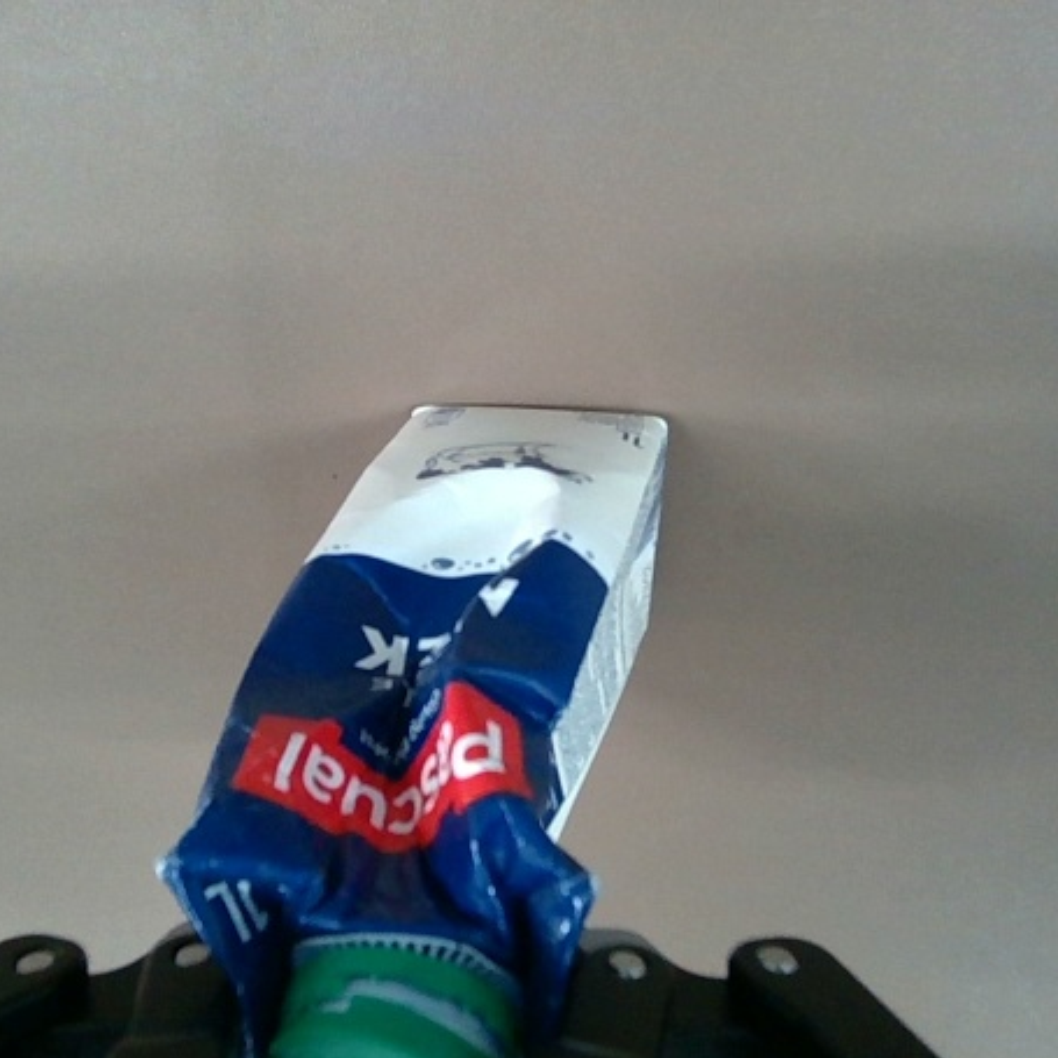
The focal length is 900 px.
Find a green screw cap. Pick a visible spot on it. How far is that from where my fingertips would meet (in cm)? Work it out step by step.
Where the fingertips would meet: at (413, 889), depth ~ 16.4 cm
Green screw cap: at (391, 1033), depth ~ 9.9 cm
Forward = object depth - fingertip depth = 9.9 - 16.4 = -6.5 cm
Right of the fingertips ~ 0.2 cm
Down from the fingertips ~ -0.8 cm
Straight-line distance = sqrt(forward**2 + right**2 + down**2) = sqrt((-6.5)**2 + 0.2**2 + (-0.8)**2) = 6.6 cm
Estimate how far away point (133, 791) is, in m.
0.364
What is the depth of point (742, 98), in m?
0.228
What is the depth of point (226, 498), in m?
0.299
